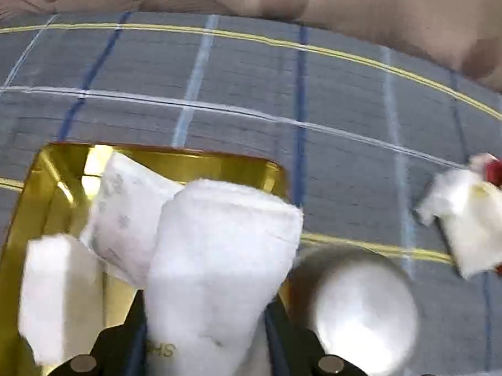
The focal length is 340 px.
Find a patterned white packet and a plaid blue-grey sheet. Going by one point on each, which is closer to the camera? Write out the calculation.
Patterned white packet: pixel (123, 219), depth ≈ 20.5 cm
Plaid blue-grey sheet: pixel (157, 92), depth ≈ 30.2 cm
Compare the depths: 20.5 < 30.2
Closer: patterned white packet
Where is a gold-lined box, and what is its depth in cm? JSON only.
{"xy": [57, 185], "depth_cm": 24.3}
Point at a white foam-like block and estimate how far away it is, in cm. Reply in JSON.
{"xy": [57, 297], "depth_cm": 15.6}
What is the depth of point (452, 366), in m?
0.203
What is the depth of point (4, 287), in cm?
18.3
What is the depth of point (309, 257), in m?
0.239
